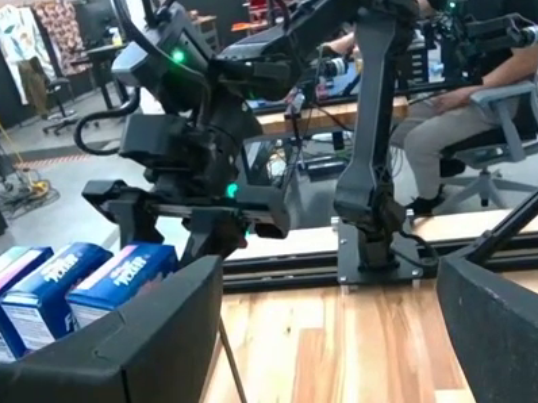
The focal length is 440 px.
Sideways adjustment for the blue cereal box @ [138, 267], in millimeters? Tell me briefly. Probably 125 mm to the left.
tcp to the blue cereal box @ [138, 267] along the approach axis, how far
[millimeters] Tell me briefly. Roughly 184 mm.
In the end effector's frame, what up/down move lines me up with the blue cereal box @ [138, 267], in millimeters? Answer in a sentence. Move the gripper 97 mm down.
